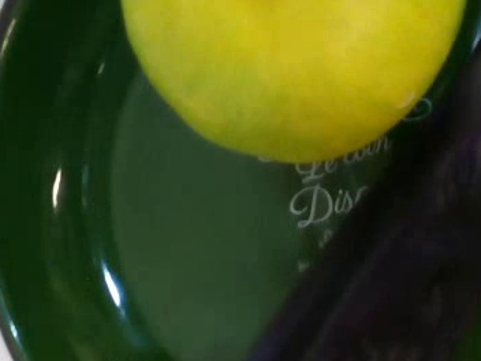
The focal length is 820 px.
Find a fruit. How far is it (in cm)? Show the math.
Position in the image: (293, 56)
Opposite edges: (138, 58), (444, 58)
Span in pixels = 444 − 138 = 306 px
Physical span ≈ 7.1 cm
Distance = focal length × physical span / span in pixels = 820 × 7.1 / 306 = 19.0 cm
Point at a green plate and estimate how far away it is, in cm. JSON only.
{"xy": [144, 248], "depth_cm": 27.5}
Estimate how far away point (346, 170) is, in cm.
24.9
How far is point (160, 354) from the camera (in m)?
0.28
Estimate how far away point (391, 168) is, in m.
0.23
